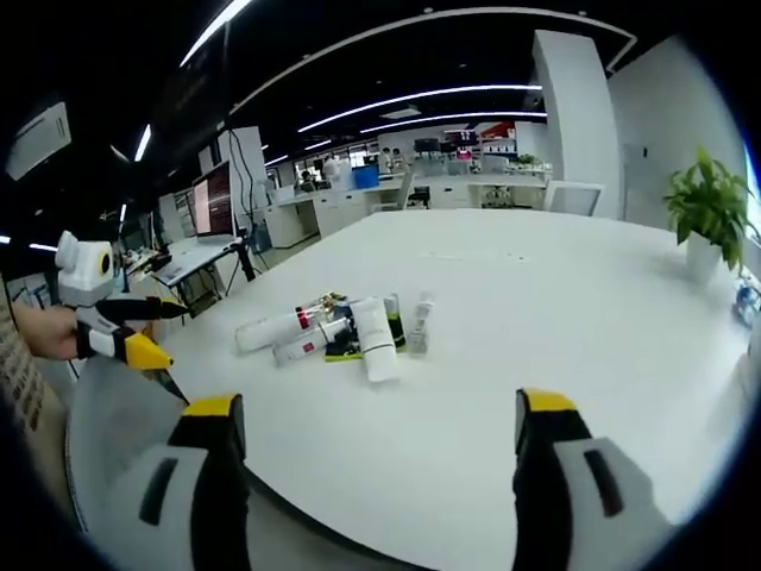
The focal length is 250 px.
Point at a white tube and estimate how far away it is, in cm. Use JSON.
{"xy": [371, 320], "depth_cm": 36.5}
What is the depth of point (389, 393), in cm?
27.0
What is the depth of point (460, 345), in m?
0.32
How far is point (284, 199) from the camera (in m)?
3.57
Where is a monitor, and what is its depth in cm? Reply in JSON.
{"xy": [212, 195], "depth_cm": 63.6}
